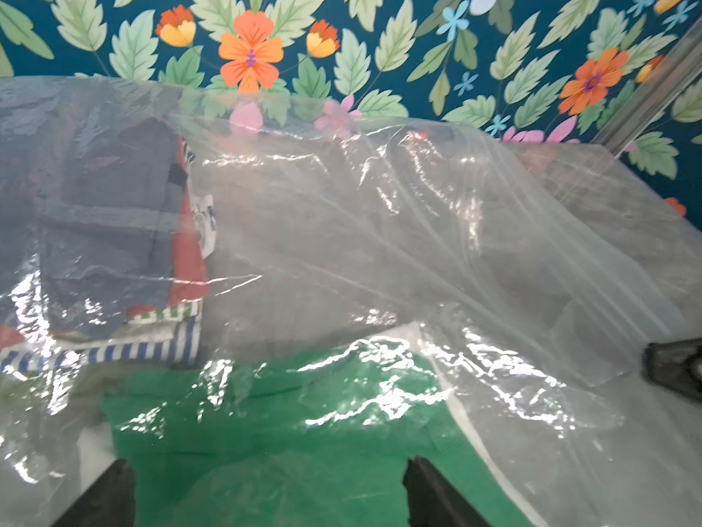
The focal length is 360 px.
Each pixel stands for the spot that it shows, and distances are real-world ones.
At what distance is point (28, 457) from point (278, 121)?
0.39 m

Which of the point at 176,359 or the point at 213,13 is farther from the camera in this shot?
the point at 213,13

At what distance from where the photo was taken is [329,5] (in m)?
0.38

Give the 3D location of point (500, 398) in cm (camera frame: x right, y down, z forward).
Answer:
(11.0, 9.8, 30.4)

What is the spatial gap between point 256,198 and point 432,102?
28.5 cm

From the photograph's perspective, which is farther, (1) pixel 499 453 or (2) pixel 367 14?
(2) pixel 367 14

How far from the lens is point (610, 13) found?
50.8 centimetres

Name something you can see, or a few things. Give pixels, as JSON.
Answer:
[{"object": "green cloth", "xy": [269, 438]}]

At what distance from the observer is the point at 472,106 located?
0.54 m

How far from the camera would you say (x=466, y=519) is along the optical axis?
77 millimetres

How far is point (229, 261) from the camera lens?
29.8 cm

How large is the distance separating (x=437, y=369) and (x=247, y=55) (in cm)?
34.9

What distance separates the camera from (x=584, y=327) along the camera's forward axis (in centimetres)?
38.2

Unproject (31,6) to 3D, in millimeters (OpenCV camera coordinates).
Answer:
(-291, -221, 282)

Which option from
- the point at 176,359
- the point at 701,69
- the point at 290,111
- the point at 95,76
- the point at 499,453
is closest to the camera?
the point at 176,359

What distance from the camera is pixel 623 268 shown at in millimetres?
460

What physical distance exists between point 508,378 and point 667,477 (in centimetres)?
11.8

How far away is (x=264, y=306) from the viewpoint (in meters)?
0.28
